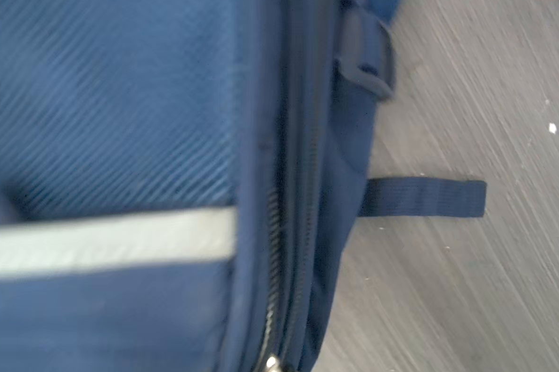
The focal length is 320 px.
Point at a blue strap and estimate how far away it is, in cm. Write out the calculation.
Pixel: (396, 196)
Endpoints: (422, 177), (422, 215)
Span in the image = 215 - 177 = 38 px
Actual span ~ 2.5 cm
Depth = focal length * actual span / span in the image = 320 * 2.5 / 38 = 21.1 cm
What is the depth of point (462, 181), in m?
0.227
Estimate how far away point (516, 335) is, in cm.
24.2
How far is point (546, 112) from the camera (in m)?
0.247
